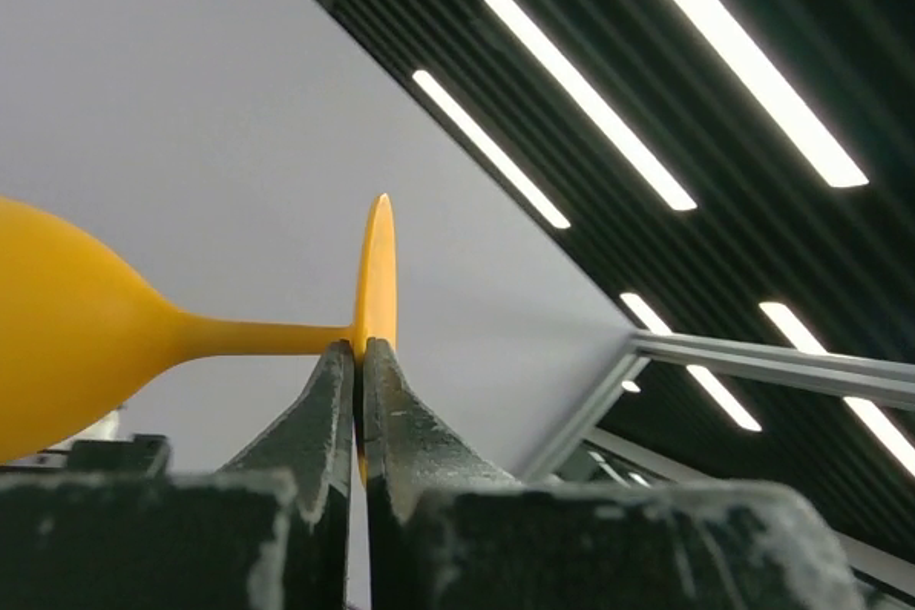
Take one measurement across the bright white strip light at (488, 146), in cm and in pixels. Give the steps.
Real size ≈ 110.6 cm
Opposite edges: (416, 71), (565, 227)
Size in pixels = √((565 - 416)² + (227 - 71)²) = 216 px
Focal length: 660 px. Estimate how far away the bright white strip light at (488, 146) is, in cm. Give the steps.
Distance = focal length · real size / size in pixels = 660 · 110.6 / 216 = 337.9 cm
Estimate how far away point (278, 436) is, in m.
0.09
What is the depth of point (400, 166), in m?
0.93
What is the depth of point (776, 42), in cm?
187.4
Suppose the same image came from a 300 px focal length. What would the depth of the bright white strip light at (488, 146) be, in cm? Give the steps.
Distance = focal length · real size / size in pixels = 300 · 110.6 / 216 = 153.6 cm
